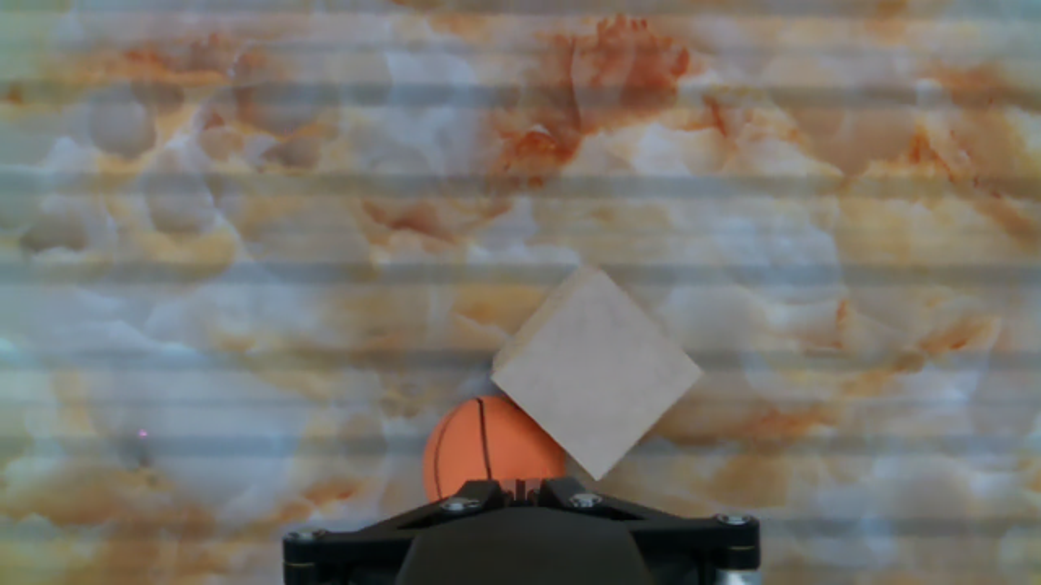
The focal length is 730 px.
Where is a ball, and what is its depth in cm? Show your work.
Location: (490, 444)
Endpoints: (425, 454), (545, 432)
Apparent size = √((545 - 425)² + (454 - 432)²) = 122 px
Physical size ≈ 5.0 cm
Distance from the camera = focal length · physical size / apparent size = 730 · 5.0 / 122 = 29.9 cm
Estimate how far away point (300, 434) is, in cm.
34.0
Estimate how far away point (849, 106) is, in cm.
33.3
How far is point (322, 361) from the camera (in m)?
0.337
